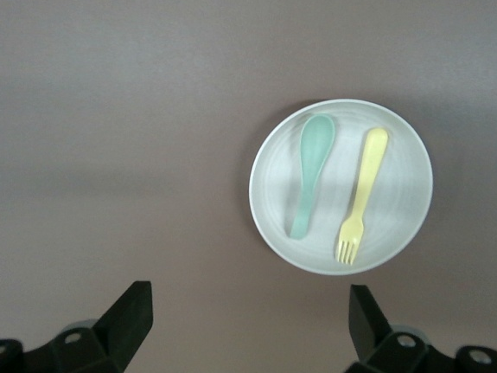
sideways move to the grey-green spoon at (318, 131)	58 millimeters to the right
the plate at (397, 209) ahead of fingertips along the gripper's axis	225 millimeters
the grey-green spoon at (318, 131) along-axis offset from the fingertips	196 millimeters
the fork at (351, 232) distance to camera	395 millimeters
the fork at (351, 232) left/right from fingers	103 millimeters to the right
Up/down (gripper camera) from the tool axis to the grey-green spoon at (318, 131)	up
the plate at (397, 209) offset from gripper (L/R)	155 millimeters to the right
